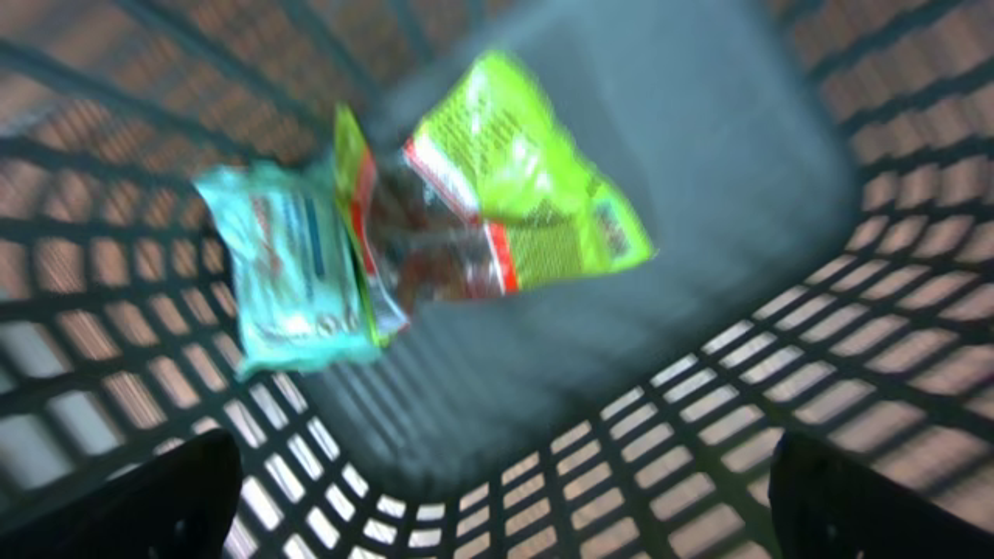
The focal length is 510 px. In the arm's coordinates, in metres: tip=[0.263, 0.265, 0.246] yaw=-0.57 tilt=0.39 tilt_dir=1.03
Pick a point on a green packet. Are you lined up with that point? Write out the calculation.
Green packet: at (488, 216)
Going straight down, the gripper lands at: (501, 311)
Error right in the picture ≈ -0.008 m
Error up in the picture ≈ 0.058 m
Picture right, in the arm's axes = (cos(yaw), sin(yaw)) = (cos(-0.57), sin(-0.57)) = (0.842, -0.540)
Picture up, in the arm's axes = (-sin(yaw), cos(yaw)) = (0.540, 0.842)
Move = error right × picture right + error up × picture up = -0.008 × (0.842, -0.540) + 0.058 × (0.540, 0.842) = (0.025, 0.053) m
Target = tip + move = (0.263, 0.265) + (0.025, 0.053) = (0.288, 0.318) m
Distance to move = √(0.025² + 0.053²) = 0.059 m
Lined up (within 0.02 m)? 0.059 ≥ 0.02, so no
